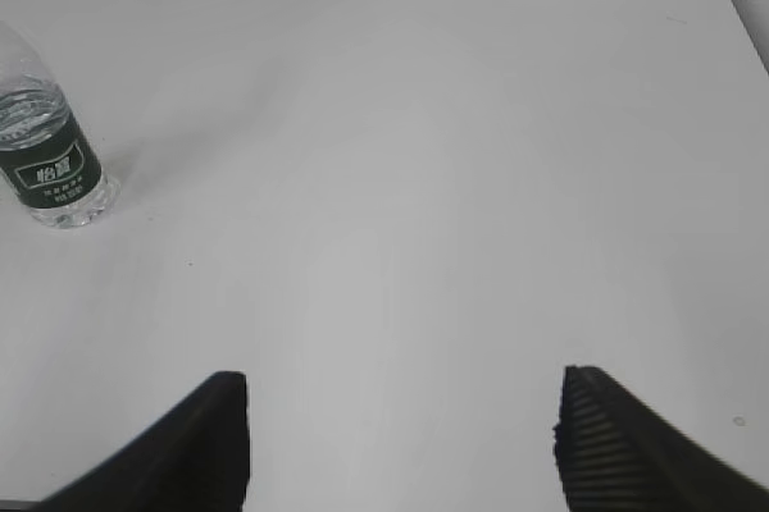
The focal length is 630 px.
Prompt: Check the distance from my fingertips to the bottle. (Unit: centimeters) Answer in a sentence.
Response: Right now, the bottle is 36 cm from the gripper tips.

